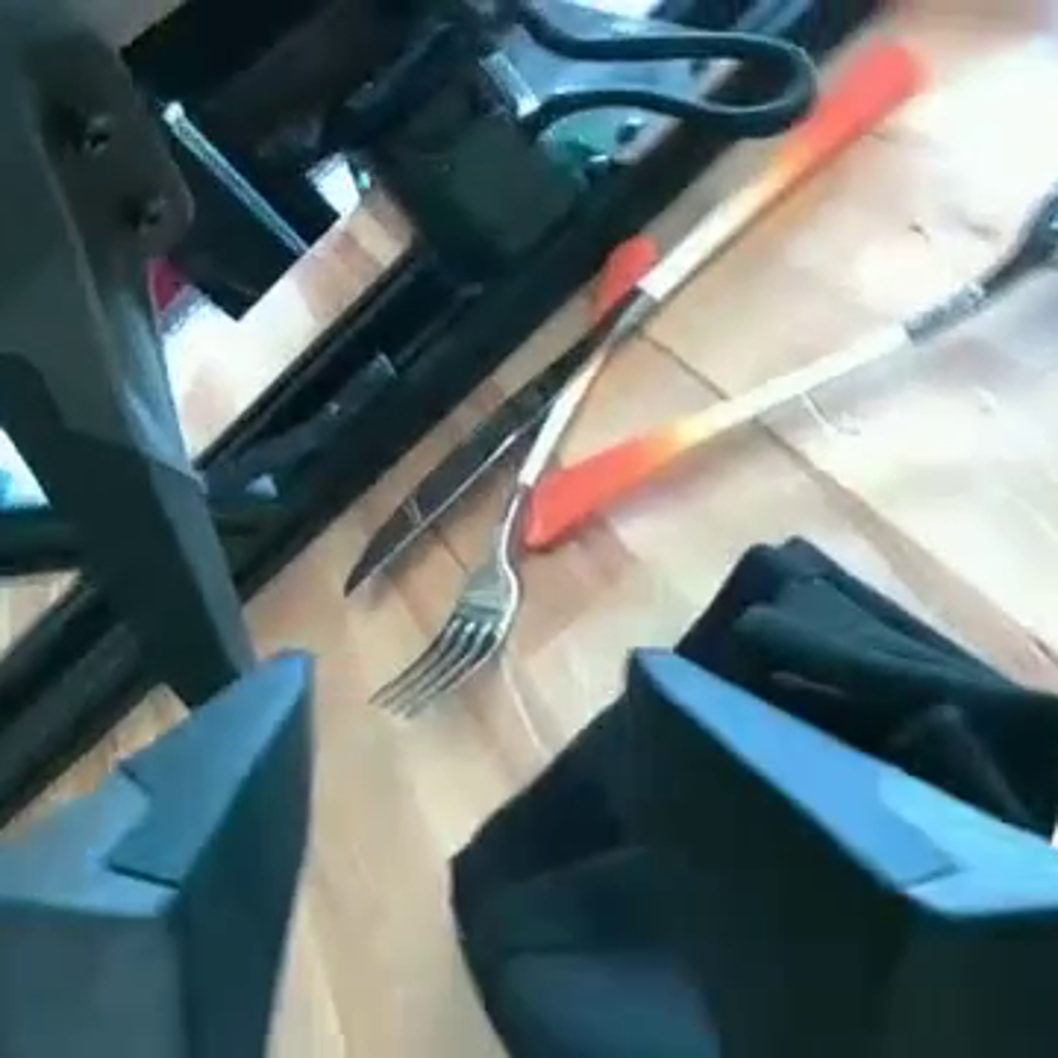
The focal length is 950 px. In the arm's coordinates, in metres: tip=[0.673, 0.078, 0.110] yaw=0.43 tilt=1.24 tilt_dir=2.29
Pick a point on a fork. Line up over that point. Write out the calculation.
Fork: at (451, 648)
Spot straight below the gripper: (843, 963)
Offset right in the picture ≈ -0.078 m
Offset up in the picture ≈ 0.105 m
Picture right, in the arm's axes = (cos(yaw), sin(yaw)) = (cos(0.43), sin(0.43)) = (0.909, 0.417)
Picture up, in the arm's axes = (-sin(yaw), cos(yaw)) = (-0.417, 0.909)
Move = offset right × picture right + offset up × picture up = -0.078 × (0.909, 0.417) + 0.105 × (-0.417, 0.909) = (-0.115, 0.063) m
New position = tip + move = (0.673, 0.078) + (-0.115, 0.063) = (0.558, 0.141) m
Distance to move = √((-0.115)² + 0.063²) = 0.131 m
Lined up to begin with (within 0.02 m)? 0.131 ≥ 0.02, so no
